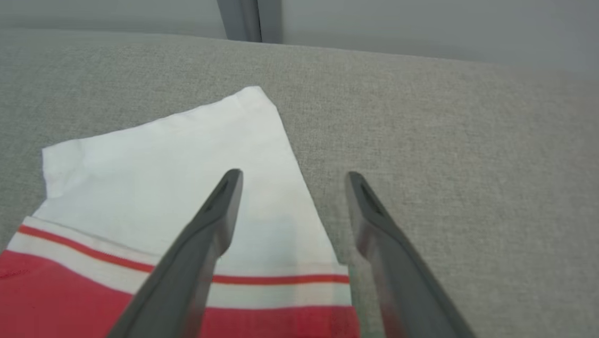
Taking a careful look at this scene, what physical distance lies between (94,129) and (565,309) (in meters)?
0.279

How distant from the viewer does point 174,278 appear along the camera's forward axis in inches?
2.53

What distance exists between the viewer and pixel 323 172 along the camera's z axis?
0.485 feet

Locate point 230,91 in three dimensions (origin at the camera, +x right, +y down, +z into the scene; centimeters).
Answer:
(-4.6, -5.1, 17.2)

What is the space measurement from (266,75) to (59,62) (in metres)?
0.155

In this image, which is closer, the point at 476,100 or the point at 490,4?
the point at 476,100

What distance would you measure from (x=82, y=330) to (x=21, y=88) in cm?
17.3

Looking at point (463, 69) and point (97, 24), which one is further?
point (97, 24)

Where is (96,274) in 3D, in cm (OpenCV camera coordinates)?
(-9.5, 5.0, 11.9)

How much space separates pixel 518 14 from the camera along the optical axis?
0.374m

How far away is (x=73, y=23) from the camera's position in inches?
19.18

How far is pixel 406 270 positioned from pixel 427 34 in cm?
48.4

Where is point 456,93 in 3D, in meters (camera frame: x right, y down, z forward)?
(0.109, -0.052, 0.179)

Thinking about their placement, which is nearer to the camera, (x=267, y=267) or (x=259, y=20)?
(x=267, y=267)

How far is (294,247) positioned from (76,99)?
0.171 m

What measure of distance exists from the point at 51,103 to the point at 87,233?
10.1cm

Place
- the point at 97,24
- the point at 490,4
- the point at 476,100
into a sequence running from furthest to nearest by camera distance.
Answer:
the point at 97,24
the point at 490,4
the point at 476,100

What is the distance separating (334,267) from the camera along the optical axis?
125 mm

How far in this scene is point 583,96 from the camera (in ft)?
0.609

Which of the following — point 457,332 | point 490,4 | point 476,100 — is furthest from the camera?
point 490,4

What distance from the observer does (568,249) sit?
13.8 cm

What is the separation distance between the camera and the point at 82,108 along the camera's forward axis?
16.2cm

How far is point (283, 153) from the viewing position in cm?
15.2
